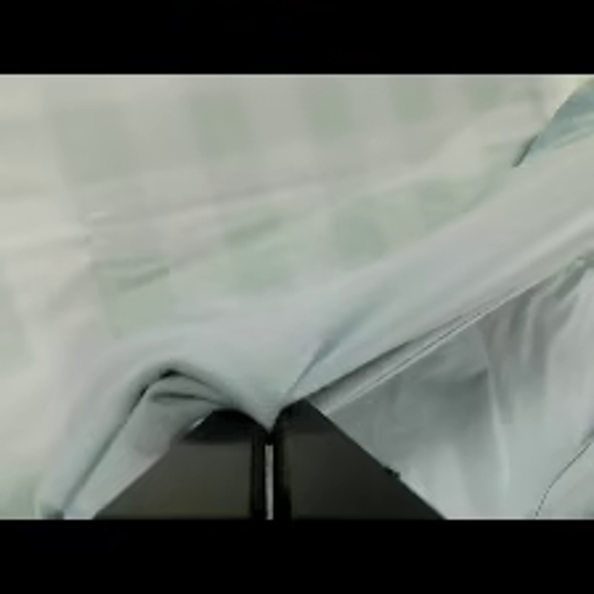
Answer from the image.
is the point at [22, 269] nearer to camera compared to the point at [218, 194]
Yes
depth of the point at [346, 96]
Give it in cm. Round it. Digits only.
40
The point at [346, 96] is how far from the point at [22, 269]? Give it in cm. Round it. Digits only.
22
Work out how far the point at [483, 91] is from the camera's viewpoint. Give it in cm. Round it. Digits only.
46
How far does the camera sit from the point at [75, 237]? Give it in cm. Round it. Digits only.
31
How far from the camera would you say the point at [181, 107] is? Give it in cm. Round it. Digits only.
34
